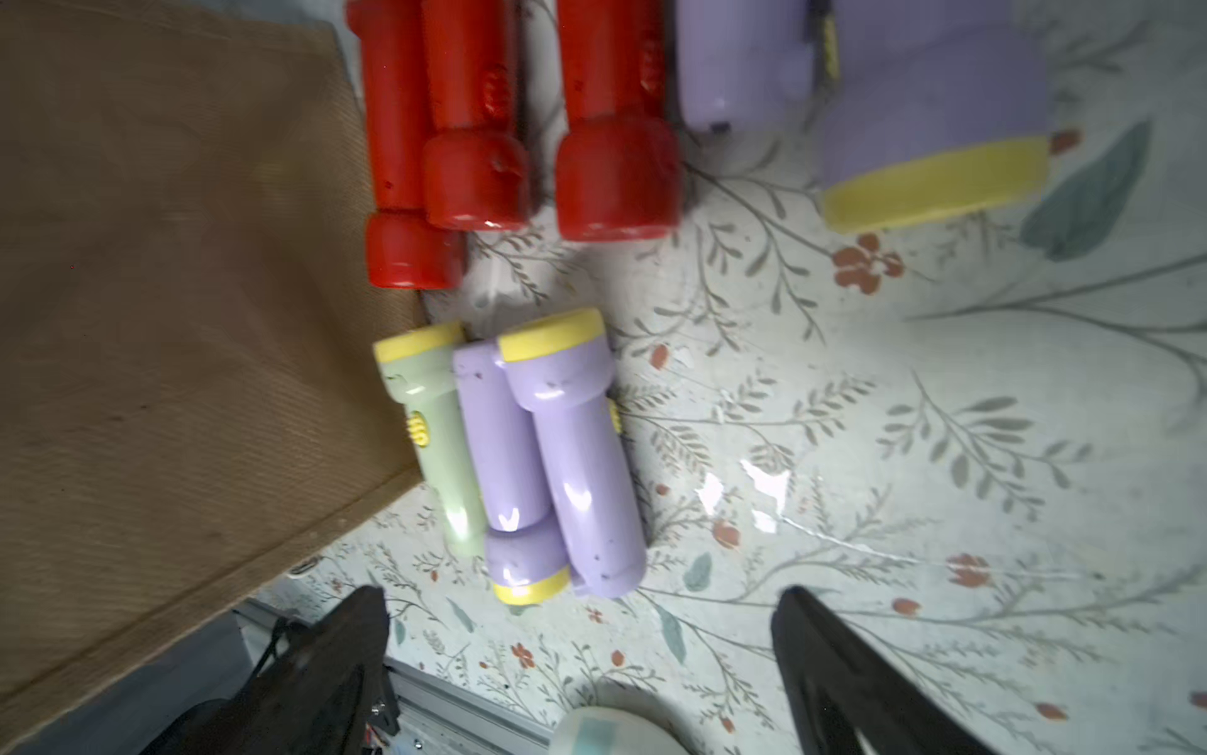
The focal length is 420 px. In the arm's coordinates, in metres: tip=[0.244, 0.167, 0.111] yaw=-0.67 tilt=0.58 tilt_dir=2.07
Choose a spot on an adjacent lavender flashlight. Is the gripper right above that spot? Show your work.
Adjacent lavender flashlight: at (559, 365)
Spot straight below the gripper: (715, 443)
Error right in the picture ≈ -0.053 m
Error up in the picture ≈ 0.033 m
Picture right, in the arm's axes = (cos(yaw), sin(yaw)) = (cos(-0.67), sin(-0.67)) = (0.784, -0.621)
Picture up, in the arm's axes = (-sin(yaw), cos(yaw)) = (0.621, 0.784)
Move = error right × picture right + error up × picture up = -0.053 × (0.784, -0.621) + 0.033 × (0.621, 0.784) = (-0.021, 0.059) m
New position = tip + move = (0.244, 0.167) + (-0.021, 0.059) = (0.223, 0.226) m
Distance to move = √((-0.021)² + 0.059²) = 0.063 m
Lined up (within 0.02 m)? 0.063 ≥ 0.02, so no
